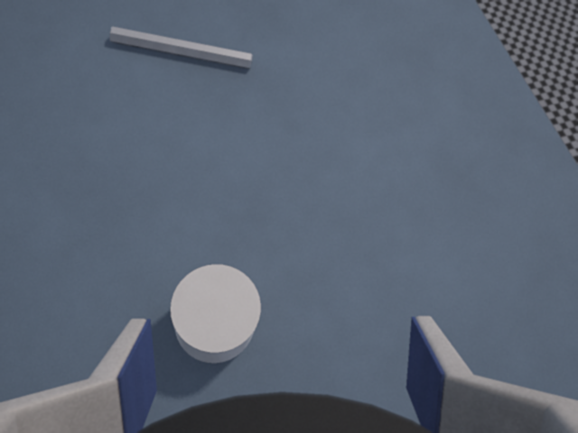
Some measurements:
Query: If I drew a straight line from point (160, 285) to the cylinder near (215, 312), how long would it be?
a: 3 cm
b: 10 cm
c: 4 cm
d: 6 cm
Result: c
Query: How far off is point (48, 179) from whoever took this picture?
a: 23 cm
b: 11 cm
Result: a
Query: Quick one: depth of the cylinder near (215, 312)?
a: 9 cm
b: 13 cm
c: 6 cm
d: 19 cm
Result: d
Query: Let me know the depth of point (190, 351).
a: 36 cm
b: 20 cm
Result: b
